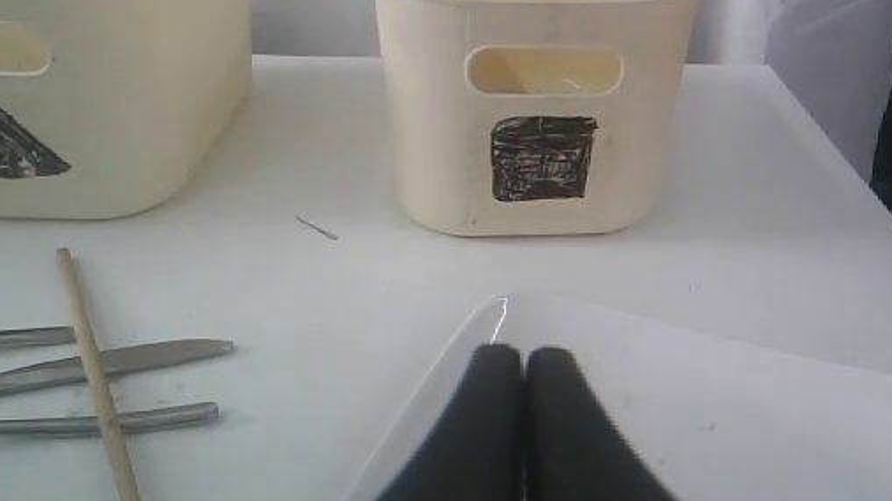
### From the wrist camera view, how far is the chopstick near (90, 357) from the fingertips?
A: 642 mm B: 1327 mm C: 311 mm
C

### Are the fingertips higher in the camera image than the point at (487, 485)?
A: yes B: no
A

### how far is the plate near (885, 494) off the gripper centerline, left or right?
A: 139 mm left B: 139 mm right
B

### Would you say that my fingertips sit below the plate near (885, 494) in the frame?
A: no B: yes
A

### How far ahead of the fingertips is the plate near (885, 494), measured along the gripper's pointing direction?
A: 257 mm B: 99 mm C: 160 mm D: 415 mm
C

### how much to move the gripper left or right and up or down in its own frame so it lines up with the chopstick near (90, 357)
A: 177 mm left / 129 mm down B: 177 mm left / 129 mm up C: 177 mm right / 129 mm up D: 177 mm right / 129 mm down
A

